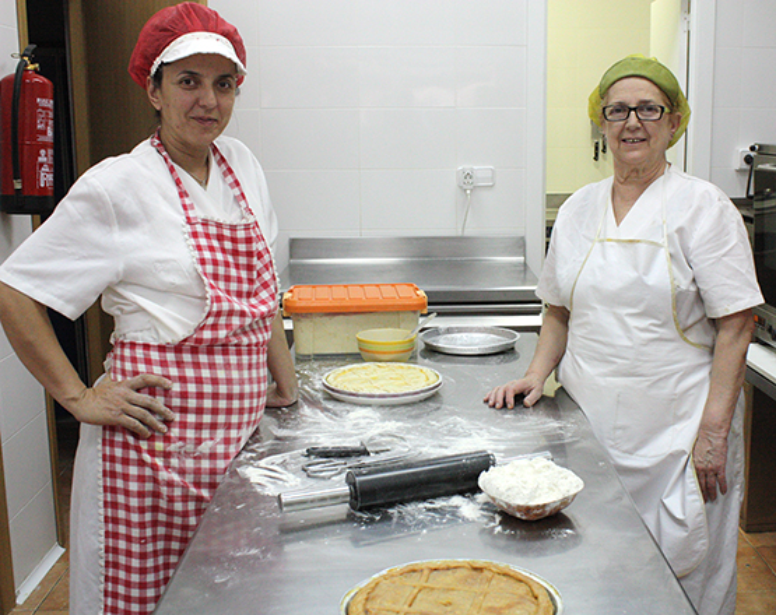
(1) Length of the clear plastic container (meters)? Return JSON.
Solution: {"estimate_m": 0.35}
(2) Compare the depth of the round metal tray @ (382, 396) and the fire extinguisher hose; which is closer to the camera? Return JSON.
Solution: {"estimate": "round metal tray"}
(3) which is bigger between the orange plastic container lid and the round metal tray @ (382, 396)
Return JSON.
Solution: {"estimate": "orange plastic container lid"}
